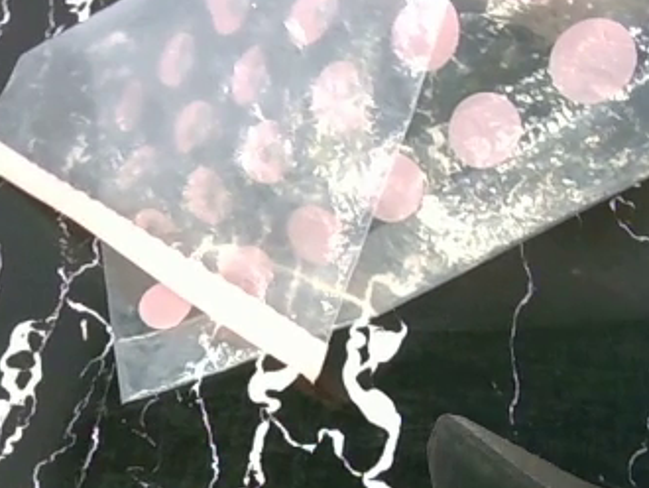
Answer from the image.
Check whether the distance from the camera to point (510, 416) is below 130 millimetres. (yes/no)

no

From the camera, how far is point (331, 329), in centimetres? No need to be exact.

That's 33 centimetres.

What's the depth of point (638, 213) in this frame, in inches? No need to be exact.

Estimated at 13 inches.

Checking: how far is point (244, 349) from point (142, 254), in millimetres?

That's roughly 78 millimetres.

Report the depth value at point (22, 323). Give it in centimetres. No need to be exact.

I'd estimate 37 centimetres.

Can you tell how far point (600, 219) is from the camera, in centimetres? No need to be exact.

Depth: 33 centimetres.

